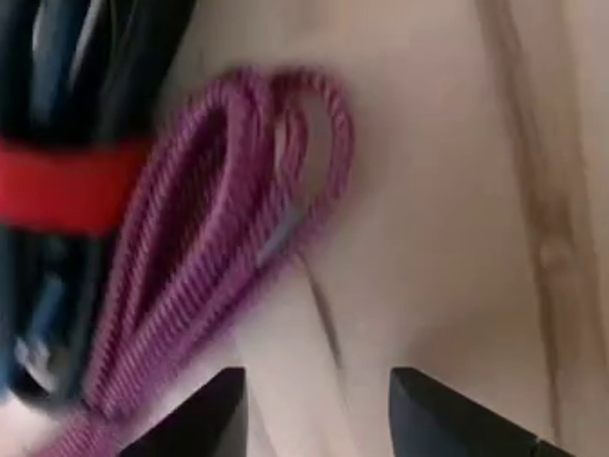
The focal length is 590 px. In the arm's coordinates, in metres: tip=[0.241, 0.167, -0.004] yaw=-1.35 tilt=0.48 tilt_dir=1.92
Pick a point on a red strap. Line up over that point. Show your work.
Red strap: at (40, 189)
Spot straight below the gripper: (341, 375)
Offset right in the picture ≈ -0.044 m
Offset up in the picture ≈ 0.038 m
Picture right, in the arm's axes = (cos(yaw), sin(yaw)) = (cos(-1.35), sin(-1.35)) = (0.219, -0.976)
Picture up, in the arm's axes = (-sin(yaw), cos(yaw)) = (0.976, 0.219)
Move = offset right · picture right + offset up · picture up = -0.044 · (0.219, -0.976) + 0.038 · (0.976, 0.219) = (0.027, 0.051) m
Target = tip + move = (0.241, 0.167) + (0.027, 0.051) = (0.268, 0.218) m
Length of the move = √(0.027² + 0.051²) = 0.058 m
Lined up before the move (within 0.02 m)? 0.058 ≥ 0.02, so no
